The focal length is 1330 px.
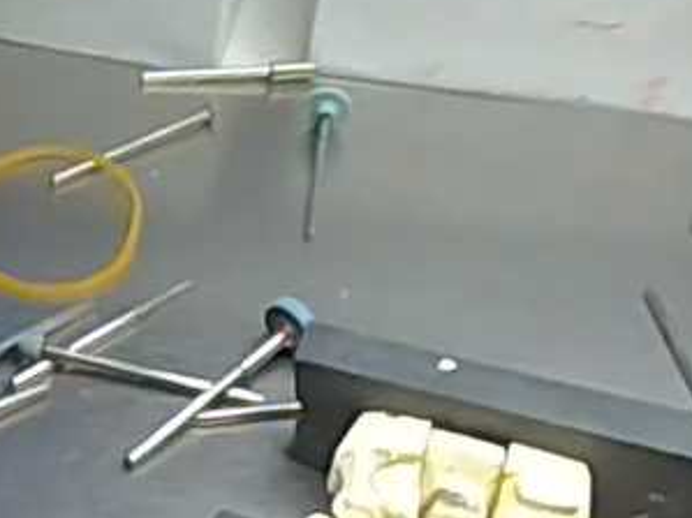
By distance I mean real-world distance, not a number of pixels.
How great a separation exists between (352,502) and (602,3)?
154 millimetres

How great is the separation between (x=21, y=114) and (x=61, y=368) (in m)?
0.128

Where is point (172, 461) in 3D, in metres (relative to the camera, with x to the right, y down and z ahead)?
(-0.029, 0.034, 0.226)

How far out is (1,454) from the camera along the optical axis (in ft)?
0.721

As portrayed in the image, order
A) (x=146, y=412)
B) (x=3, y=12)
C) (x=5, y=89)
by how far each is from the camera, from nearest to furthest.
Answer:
(x=146, y=412)
(x=3, y=12)
(x=5, y=89)

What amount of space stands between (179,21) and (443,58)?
0.065 meters

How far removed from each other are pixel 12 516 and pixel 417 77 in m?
0.162

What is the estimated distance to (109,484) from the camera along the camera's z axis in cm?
21.9

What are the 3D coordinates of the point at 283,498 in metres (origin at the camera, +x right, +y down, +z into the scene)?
(-0.011, 0.040, 0.225)

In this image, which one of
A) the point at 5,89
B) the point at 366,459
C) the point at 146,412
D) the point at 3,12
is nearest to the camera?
the point at 366,459

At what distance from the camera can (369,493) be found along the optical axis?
0.680 feet

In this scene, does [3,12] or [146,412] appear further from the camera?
[3,12]

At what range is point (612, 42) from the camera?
320mm

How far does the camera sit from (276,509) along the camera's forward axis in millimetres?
223

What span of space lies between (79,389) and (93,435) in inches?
0.43

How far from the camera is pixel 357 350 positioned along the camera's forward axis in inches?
8.46

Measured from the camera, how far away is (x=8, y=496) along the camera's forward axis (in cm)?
21.5

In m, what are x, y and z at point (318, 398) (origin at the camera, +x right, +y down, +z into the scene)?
(-0.005, 0.023, 0.218)

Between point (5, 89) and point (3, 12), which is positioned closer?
point (3, 12)

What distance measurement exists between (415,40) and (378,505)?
0.146 m

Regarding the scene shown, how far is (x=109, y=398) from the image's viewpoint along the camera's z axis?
9.13 inches

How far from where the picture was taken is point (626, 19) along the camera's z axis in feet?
1.034
